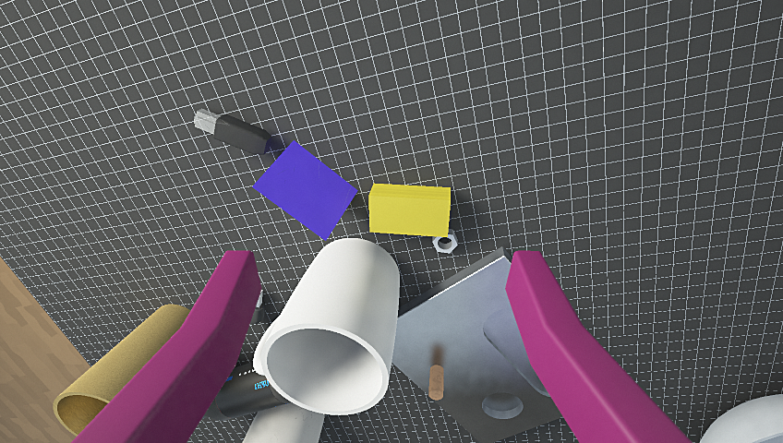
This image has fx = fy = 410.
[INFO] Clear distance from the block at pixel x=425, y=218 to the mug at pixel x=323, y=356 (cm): 1.9
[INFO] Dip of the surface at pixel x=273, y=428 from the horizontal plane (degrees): 89
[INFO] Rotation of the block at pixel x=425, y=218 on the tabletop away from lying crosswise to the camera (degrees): 0
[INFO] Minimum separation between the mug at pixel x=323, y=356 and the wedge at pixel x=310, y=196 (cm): 2.3
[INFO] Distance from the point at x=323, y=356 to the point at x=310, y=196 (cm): 12.0
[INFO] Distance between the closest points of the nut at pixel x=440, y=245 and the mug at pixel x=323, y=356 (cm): 3.6
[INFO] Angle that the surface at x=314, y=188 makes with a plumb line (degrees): 23
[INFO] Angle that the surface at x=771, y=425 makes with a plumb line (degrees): 8
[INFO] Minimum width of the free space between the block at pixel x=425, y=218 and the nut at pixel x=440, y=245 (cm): 0.4
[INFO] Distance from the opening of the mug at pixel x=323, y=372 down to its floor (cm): 9.6
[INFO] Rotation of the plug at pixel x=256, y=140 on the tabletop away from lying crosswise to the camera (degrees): 21
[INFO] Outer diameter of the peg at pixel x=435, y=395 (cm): 1.2
